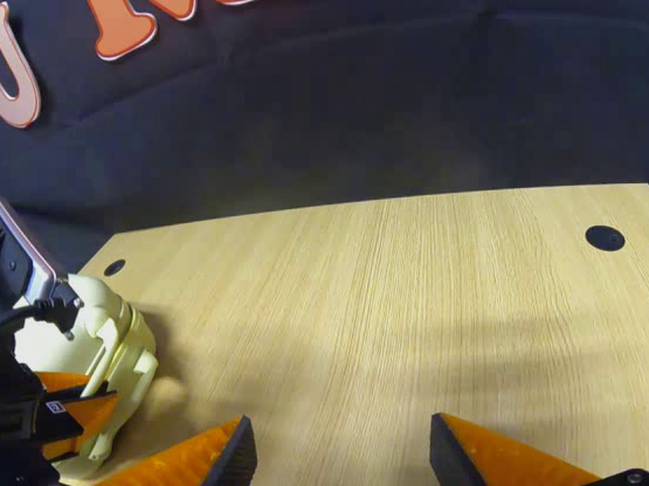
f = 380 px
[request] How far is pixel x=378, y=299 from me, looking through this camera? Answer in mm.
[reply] I'd estimate 414 mm.
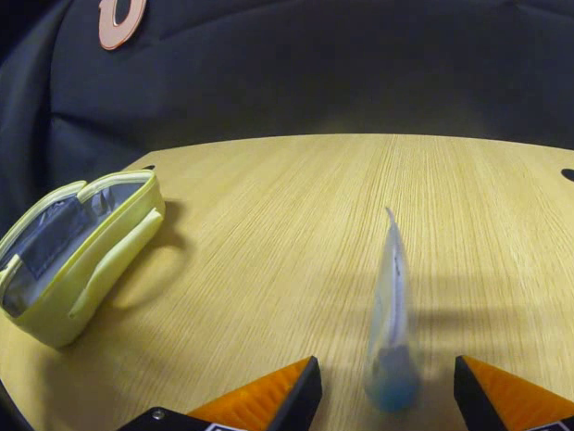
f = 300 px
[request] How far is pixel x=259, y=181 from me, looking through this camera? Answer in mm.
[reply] I'd estimate 434 mm.
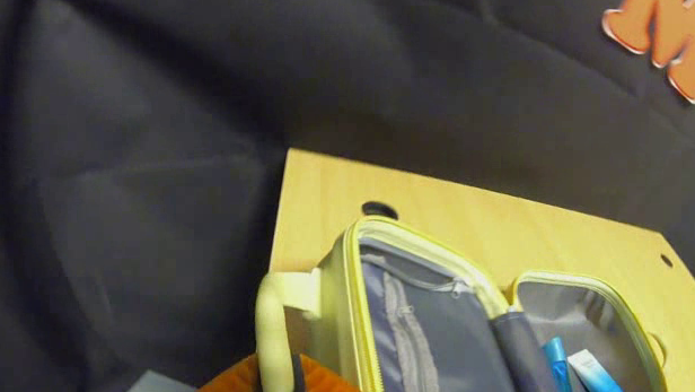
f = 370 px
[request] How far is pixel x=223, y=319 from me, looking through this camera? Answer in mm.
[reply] I'd estimate 748 mm.
